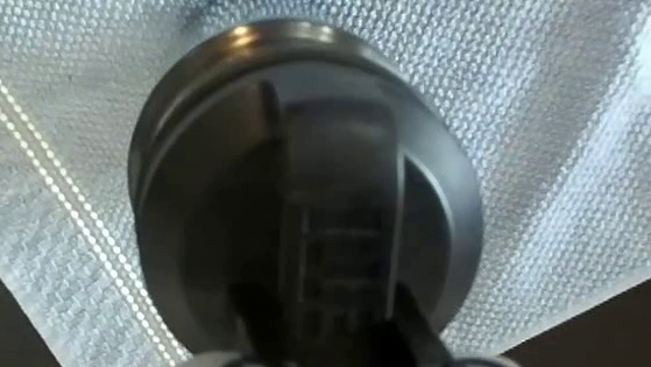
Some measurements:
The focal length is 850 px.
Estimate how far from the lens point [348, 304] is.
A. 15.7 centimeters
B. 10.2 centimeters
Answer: A.
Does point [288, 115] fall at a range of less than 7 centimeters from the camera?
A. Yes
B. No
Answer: B.
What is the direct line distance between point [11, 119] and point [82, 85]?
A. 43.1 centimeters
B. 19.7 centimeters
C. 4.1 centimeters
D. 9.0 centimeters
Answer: C.
